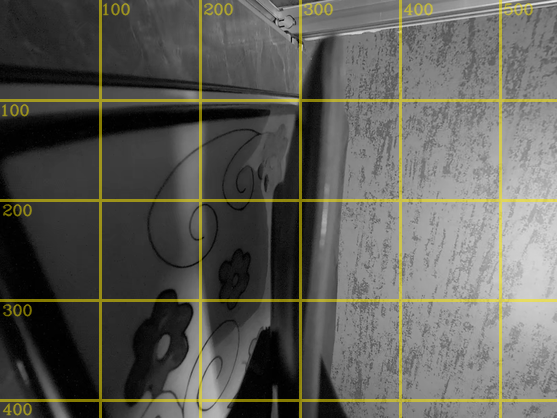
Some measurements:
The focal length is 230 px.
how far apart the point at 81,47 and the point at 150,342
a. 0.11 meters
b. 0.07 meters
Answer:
a. 0.11 meters
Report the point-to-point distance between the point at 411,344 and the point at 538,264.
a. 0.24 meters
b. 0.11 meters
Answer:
a. 0.24 meters
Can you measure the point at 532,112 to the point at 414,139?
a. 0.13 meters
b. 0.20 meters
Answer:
a. 0.13 meters
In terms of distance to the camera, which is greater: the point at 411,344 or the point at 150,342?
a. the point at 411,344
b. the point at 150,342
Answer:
a. the point at 411,344
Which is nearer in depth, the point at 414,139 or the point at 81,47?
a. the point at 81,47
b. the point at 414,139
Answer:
a. the point at 81,47
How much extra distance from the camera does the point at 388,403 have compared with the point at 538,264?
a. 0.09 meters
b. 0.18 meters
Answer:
b. 0.18 meters
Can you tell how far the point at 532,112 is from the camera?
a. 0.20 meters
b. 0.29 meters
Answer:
b. 0.29 meters
